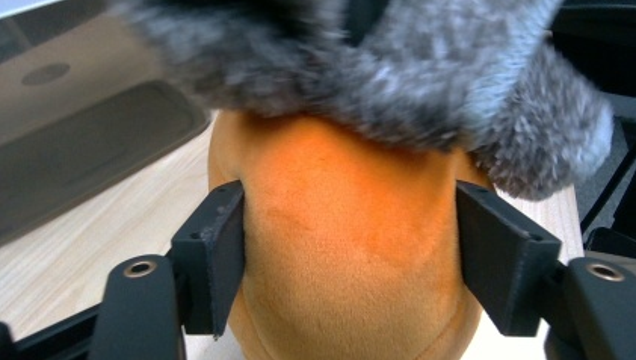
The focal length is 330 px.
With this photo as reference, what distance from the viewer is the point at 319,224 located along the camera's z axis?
7.9 centimetres

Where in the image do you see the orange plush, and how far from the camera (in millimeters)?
(346, 248), 78 millimeters

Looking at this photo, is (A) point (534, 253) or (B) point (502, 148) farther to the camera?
(B) point (502, 148)

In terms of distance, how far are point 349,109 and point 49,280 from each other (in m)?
0.211

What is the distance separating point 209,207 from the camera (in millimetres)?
81

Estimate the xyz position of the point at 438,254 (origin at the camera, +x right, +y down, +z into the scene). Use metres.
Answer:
(0.031, 0.019, 0.083)

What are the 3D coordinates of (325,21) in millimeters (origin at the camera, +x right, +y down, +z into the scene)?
(2, -33, 69)

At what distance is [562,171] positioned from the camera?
11.2cm

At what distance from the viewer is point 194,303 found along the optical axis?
70mm

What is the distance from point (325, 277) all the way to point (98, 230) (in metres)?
0.200

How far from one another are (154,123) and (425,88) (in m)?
0.262

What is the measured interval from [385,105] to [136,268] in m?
0.070

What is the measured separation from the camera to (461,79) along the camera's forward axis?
0.086 m

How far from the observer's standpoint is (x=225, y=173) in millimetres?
102

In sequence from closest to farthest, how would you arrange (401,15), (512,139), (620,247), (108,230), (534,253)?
1. (534,253)
2. (401,15)
3. (512,139)
4. (108,230)
5. (620,247)

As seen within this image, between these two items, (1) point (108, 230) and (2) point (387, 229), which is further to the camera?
(1) point (108, 230)

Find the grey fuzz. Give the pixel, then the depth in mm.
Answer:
[392,67], 87 mm

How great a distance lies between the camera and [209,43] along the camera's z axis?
0.264 feet

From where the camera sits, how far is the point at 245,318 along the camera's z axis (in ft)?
0.300
